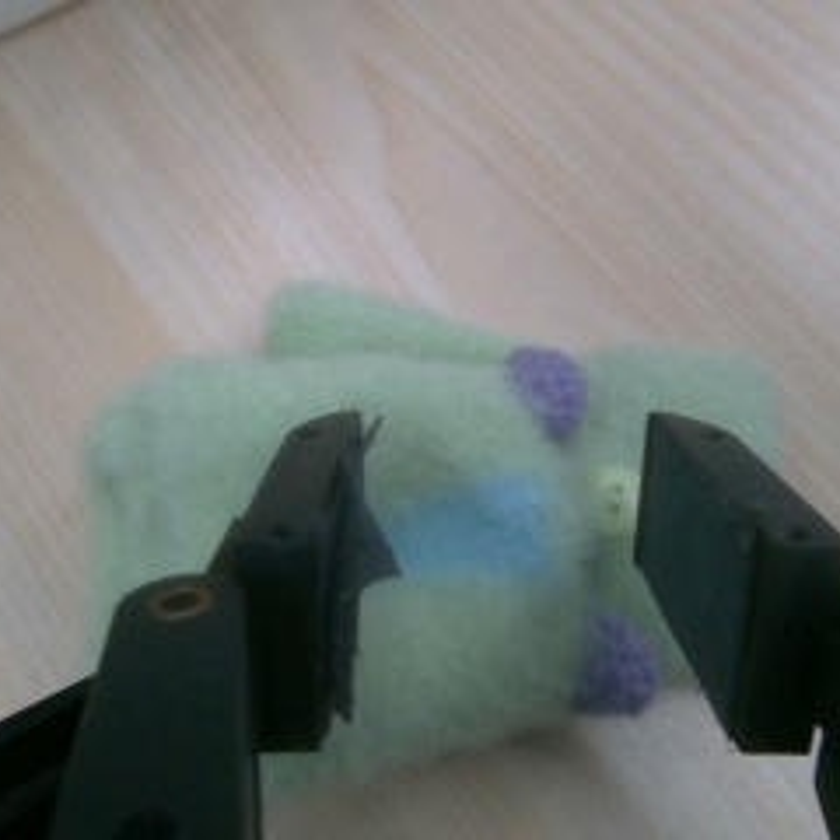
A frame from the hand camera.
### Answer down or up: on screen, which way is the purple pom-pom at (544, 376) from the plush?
up

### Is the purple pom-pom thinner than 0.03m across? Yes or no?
yes

